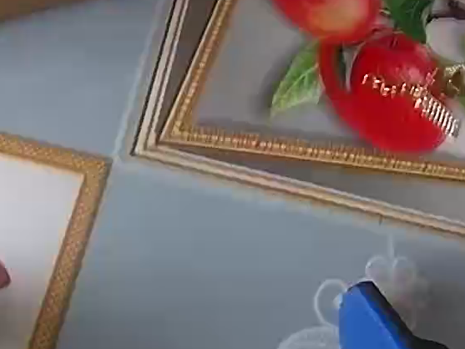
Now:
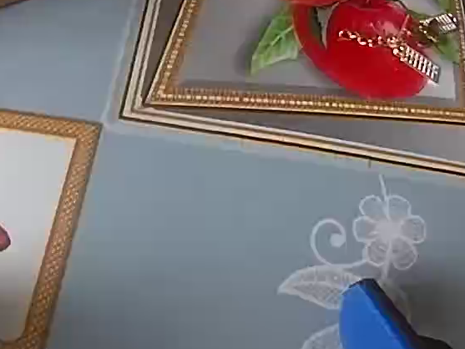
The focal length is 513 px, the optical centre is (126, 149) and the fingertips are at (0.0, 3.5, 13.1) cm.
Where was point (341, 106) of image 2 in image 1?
[359, 158]
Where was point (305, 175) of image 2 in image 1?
[315, 231]
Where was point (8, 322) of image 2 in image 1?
out of view
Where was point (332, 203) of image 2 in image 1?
[339, 262]
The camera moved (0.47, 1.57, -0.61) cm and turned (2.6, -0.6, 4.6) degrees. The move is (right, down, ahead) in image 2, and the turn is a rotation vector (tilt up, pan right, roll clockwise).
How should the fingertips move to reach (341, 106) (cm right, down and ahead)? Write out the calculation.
Same point in image 1: (359, 158)
Lens distortion: noticeable, but triangulation still works here
Without the rotation = (359, 158) rotated by (-2.6, 0.6, -4.6) degrees = (367, 162)
Disparity in y = 162 - 106 = 56 px
Pixels from centre = 162 - 149 = 13 px
Depth = (focal length · move down - pixels from centre · move ahead) / disparity = (513 · 1.57 - 13 · (-0.61)) / 56 = (805.41 - (-7.93)) / 56 = 813.34 / 56 = 14.5 cm
Right of the camera ≈ 6.5 cm
Down from the camera ≈ -1.3 cm
Offset = (right, down, depth) - fingertips = (6.5, -1.3, 14.5) - (0.0, 3.5, 13.1) = (6.5, -4.8, 1.4) cm
Is that point where the fingertips would close? no
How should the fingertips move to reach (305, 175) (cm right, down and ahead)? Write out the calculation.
Same point in image 1: (315, 231)
Lens distortion: noticeable, but triangulation still works here
Without the rotation = (315, 231) rotated by (-2.6, 0.6, -4.6) degrees = (330, 240)
Disparity in y = 240 - 175 = 65 px
Pixels from centre = 240 - 149 = 91 px
Depth = (focal length · move down - pixels from centre · move ahead) / disparity = (513 · 1.57 - 91 · (-0.61)) / 65 = (805.41 - (-55.51)) / 65 = 860.92 / 65 = 13.2 cm
Right of the camera ≈ 4.8 cm
Down from the camera ≈ 0.7 cm
Offset = (right, down, depth) - fingertips = (4.8, 0.7, 13.2) - (0.0, 3.5, 13.1) = (4.8, -2.8, 0.1) cm
Is that point where the fingertips would close? no
